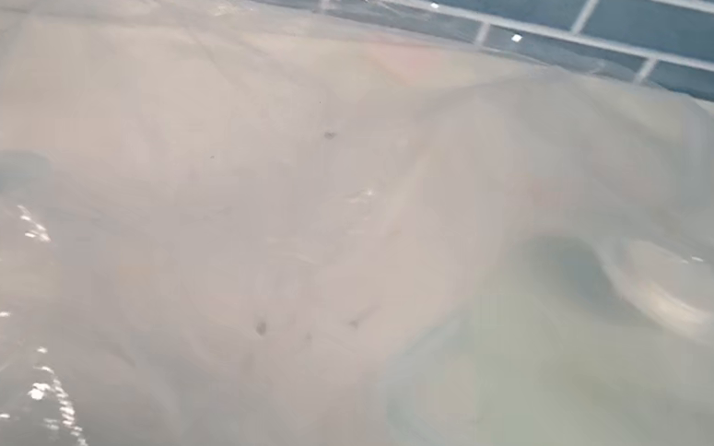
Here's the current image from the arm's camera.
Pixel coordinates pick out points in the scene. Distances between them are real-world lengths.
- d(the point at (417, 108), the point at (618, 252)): 12.2cm.
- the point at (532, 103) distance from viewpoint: 40.5cm.
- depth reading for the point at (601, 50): 48.5cm.
